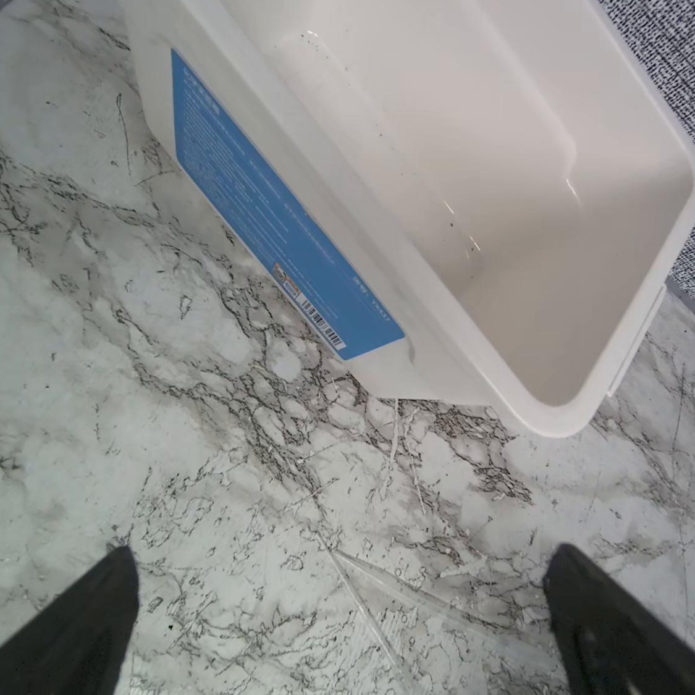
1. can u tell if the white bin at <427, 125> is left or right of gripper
right
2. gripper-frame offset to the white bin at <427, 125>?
right by 0.082 meters; up by 0.078 meters; forward by 0.343 meters
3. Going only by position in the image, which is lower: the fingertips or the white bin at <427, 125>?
the fingertips
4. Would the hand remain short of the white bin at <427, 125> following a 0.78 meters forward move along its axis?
no
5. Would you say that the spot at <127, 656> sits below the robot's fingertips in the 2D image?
yes
